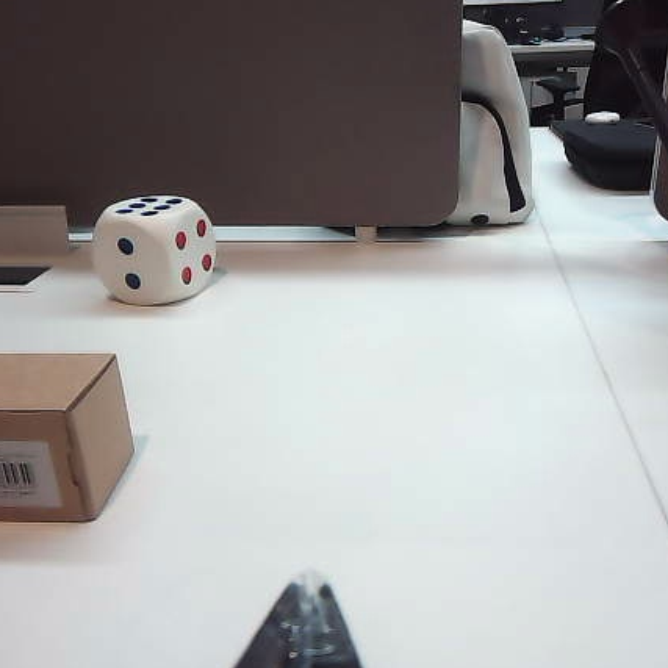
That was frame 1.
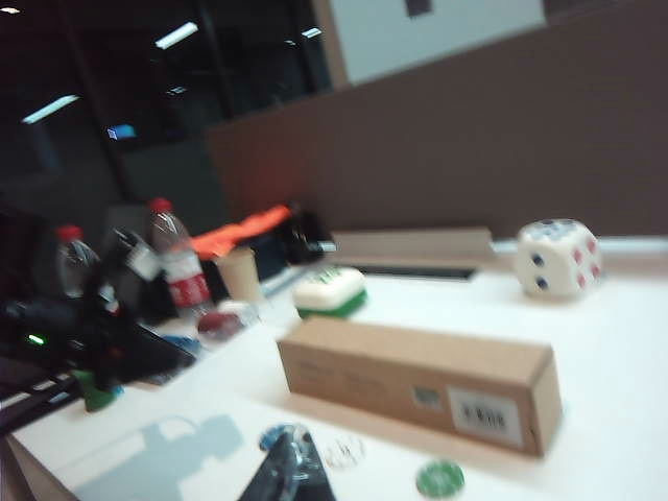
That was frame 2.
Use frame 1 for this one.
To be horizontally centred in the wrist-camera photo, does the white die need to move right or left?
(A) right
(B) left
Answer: A
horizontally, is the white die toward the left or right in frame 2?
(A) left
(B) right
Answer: B
